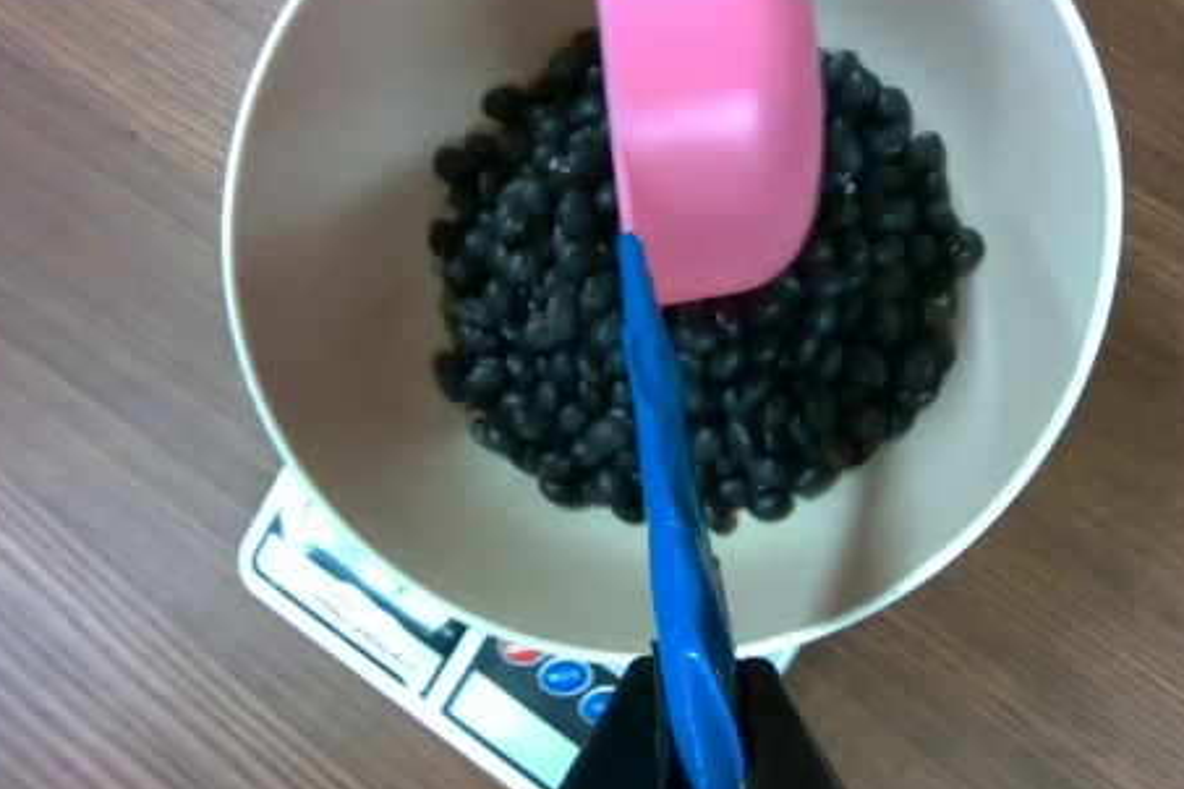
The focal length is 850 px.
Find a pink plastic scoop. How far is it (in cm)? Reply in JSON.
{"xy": [707, 16], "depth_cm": 12.3}
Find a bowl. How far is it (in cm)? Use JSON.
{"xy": [435, 9], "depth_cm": 18.8}
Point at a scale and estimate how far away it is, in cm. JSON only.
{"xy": [510, 701], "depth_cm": 23.6}
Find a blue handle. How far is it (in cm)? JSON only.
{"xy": [691, 610], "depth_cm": 7.9}
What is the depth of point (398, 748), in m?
0.258
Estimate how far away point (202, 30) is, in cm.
28.5
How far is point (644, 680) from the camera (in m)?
0.084
